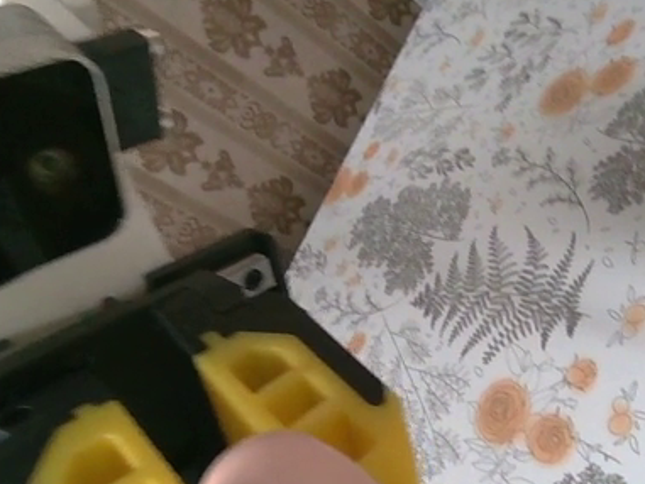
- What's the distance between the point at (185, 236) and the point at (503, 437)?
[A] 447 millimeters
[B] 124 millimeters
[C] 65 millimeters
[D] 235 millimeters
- A
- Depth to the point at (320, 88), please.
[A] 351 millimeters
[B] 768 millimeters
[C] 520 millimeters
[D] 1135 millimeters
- B
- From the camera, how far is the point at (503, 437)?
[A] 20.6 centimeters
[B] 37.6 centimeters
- B
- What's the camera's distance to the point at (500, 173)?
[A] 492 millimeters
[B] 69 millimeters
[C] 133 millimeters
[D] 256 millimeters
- A
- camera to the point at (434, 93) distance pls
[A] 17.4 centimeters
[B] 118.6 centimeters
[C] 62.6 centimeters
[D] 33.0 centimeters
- C
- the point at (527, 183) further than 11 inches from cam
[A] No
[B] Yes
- B
